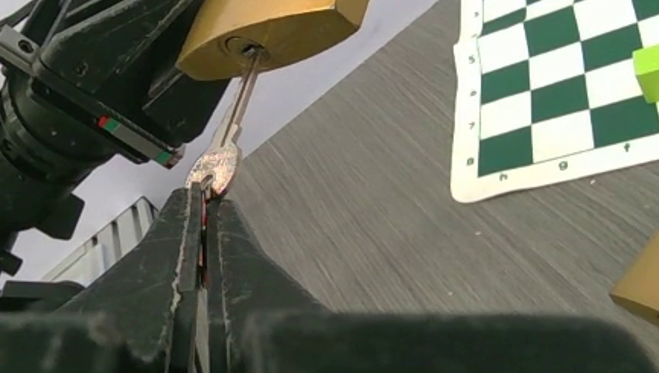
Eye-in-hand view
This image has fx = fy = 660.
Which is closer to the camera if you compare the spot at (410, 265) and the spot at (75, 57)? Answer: The spot at (75, 57).
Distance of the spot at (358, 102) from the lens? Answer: 61.9 centimetres.
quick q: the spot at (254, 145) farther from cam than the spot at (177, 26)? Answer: Yes.
